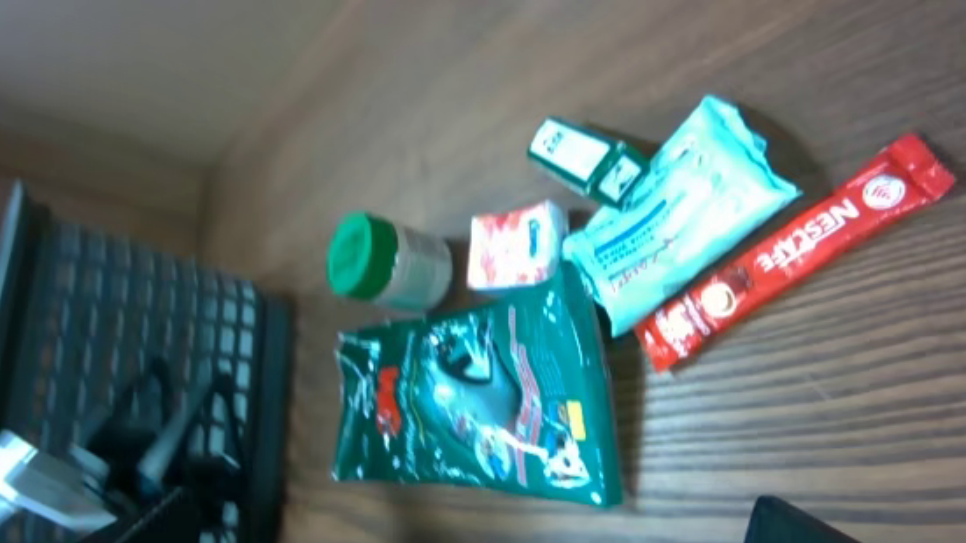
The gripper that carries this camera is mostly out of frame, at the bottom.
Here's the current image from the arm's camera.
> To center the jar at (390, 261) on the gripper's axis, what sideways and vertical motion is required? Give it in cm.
Go 6.3 cm left and 7.0 cm down.
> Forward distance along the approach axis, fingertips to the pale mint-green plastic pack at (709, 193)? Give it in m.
Roughly 0.213 m ahead of the tips.
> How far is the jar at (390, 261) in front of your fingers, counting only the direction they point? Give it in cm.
Roughly 32.8 cm.
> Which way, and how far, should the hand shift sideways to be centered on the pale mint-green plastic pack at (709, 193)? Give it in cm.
11.8 cm right or so.
